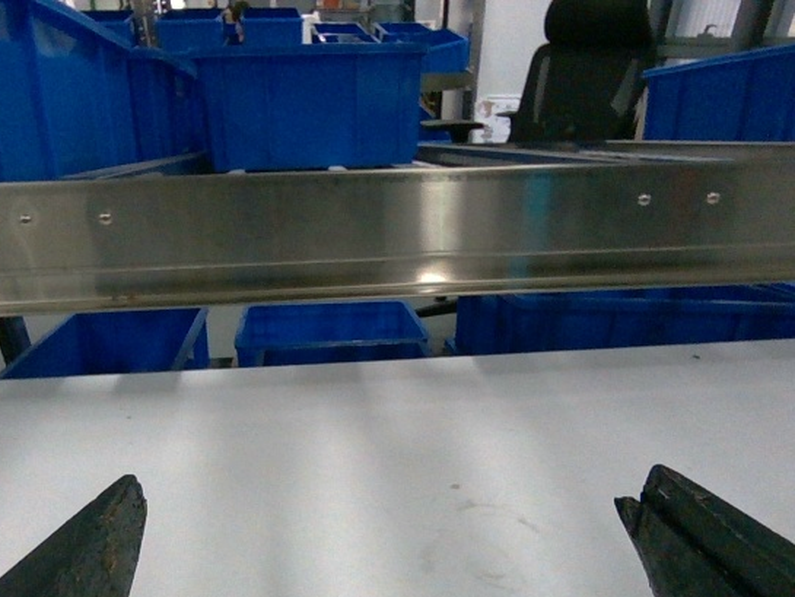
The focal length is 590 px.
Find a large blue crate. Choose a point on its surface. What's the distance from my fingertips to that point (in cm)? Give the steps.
Where the fingertips would meet: at (393, 497), depth ≈ 10.0 cm
Large blue crate: at (301, 130), depth ≈ 87.5 cm
Forward = object depth - fingertip depth = 87.5 - 10.0 = 77.5 cm
Right of the fingertips ≈ -6.9 cm
Down from the fingertips ≈ -37.1 cm
Distance = √(forward² + right² + down²) = √(77.5² + (-6.9)² + (-37.1)²) = 86.2 cm
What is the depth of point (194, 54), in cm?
80.4
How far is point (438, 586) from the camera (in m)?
0.333
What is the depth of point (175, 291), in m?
0.461
